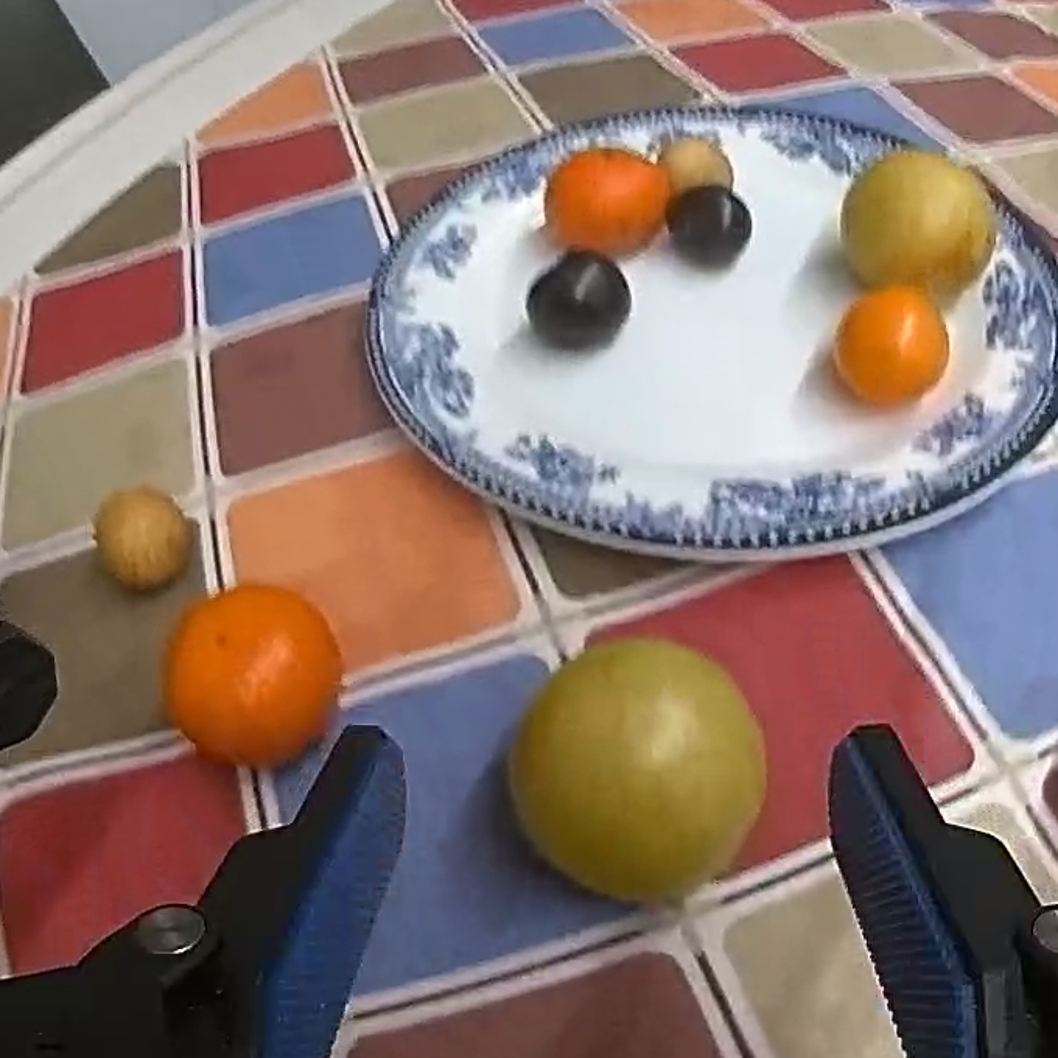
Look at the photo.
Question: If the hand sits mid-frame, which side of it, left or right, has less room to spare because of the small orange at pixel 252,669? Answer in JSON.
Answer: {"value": "left"}

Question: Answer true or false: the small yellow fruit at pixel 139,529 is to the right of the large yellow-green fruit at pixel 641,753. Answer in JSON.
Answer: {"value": "false"}

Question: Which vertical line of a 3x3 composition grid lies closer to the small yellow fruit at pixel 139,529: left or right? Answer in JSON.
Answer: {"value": "left"}

